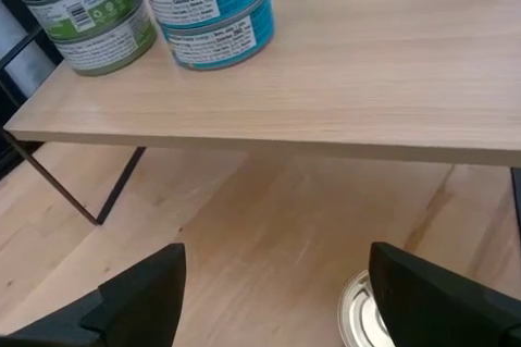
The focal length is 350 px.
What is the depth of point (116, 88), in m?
0.279
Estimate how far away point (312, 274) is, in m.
0.303
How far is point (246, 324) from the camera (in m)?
0.293
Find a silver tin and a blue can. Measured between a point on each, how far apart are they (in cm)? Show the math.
Silver tin: at (366, 337), depth ≈ 22.6 cm
Blue can: at (211, 47), depth ≈ 24.0 cm
Gap in the image plane ≈ 21.8 cm
Depth gap = 24.0 − 22.6 = 1.4 cm
Straight-line distance = √(gap in the image plane² + depth gap²) = √(21.8² + 1.4²) = 21.8 cm
